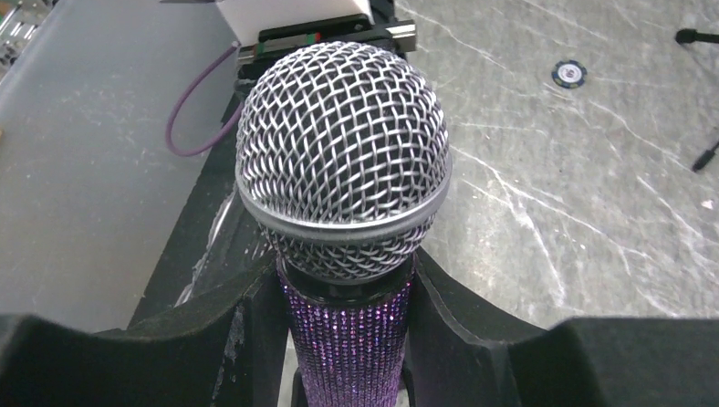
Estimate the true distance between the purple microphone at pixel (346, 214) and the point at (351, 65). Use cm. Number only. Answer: 3.2
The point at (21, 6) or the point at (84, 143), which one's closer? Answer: point at (84, 143)
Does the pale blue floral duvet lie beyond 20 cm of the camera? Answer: Not visible
